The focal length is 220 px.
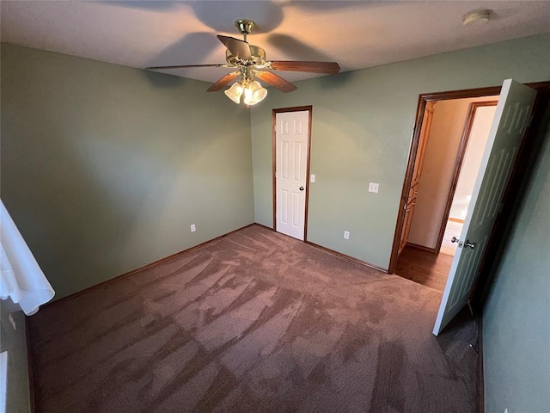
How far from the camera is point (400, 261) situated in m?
2.99

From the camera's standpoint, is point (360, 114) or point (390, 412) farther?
point (360, 114)

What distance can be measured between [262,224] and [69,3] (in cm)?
333

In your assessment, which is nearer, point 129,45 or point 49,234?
point 129,45

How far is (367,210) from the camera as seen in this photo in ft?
8.80

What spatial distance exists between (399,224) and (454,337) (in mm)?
1096

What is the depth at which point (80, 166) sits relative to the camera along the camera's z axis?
213cm

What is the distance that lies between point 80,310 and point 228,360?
1604 mm

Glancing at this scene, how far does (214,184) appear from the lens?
3.33m

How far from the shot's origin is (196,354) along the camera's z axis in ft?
5.59

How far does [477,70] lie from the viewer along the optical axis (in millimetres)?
1769

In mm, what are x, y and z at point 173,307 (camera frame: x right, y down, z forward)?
(-992, 984, 2156)

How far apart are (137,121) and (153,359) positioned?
2.27 metres

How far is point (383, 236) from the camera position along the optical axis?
8.61ft

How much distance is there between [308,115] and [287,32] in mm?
1442

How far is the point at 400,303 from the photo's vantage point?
7.23 ft

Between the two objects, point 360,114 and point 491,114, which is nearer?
point 360,114

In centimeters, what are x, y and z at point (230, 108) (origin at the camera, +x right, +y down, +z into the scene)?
(-65, -143, 325)

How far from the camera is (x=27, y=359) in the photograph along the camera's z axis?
1591 millimetres

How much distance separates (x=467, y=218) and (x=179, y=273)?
2.84m

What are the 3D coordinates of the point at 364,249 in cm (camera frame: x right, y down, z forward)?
(114, 55, 282)

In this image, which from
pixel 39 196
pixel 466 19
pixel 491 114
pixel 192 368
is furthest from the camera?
pixel 491 114

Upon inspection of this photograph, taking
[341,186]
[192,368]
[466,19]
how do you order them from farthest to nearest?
1. [341,186]
2. [192,368]
3. [466,19]
